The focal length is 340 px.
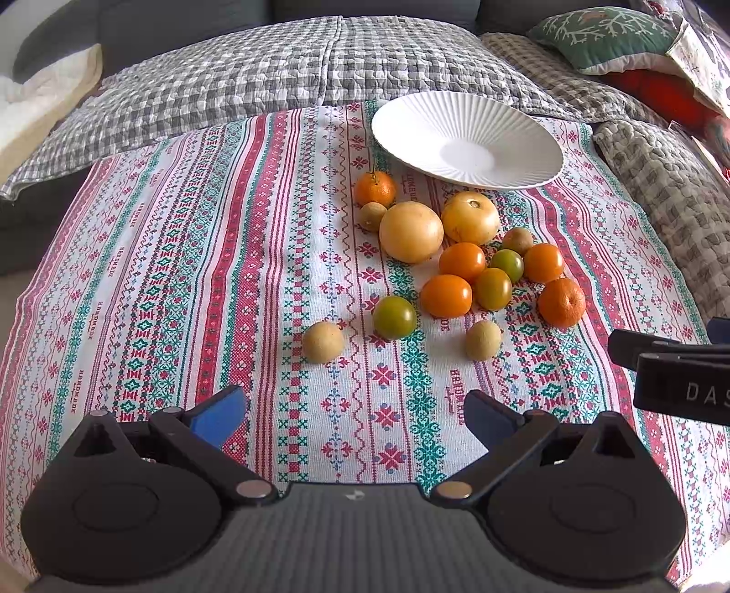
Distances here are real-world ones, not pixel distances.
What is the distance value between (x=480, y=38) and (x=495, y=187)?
2.460ft

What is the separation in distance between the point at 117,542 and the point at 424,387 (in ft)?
0.661

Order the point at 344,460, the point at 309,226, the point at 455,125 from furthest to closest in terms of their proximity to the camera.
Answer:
the point at 455,125
the point at 309,226
the point at 344,460

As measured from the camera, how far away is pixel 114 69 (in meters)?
0.637

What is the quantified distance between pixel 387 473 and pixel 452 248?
16.8cm

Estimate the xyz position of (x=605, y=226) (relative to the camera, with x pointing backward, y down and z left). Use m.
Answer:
(-0.285, -0.093, -0.271)

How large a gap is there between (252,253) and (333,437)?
0.558ft

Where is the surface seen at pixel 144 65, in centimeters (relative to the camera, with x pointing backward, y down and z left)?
(-61.4, -68.4, 58.3)

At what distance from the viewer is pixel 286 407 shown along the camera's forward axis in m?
0.207

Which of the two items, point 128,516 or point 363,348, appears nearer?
point 128,516

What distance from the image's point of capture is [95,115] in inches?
17.08

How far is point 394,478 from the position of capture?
0.181 meters

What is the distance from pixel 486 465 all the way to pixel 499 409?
0.047m

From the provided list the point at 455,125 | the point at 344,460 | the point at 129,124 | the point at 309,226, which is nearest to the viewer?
the point at 344,460

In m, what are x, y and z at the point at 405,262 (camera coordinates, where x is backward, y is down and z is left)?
(-0.266, -0.040, -0.040)

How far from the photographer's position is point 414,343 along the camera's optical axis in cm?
23.8

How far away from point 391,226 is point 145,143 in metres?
0.441

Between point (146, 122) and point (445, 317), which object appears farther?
point (146, 122)

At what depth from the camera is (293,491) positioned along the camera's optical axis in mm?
61

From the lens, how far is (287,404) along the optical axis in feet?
0.682

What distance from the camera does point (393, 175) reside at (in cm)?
31.7

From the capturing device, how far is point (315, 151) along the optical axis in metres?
0.347

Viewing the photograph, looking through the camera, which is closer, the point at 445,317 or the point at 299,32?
the point at 445,317
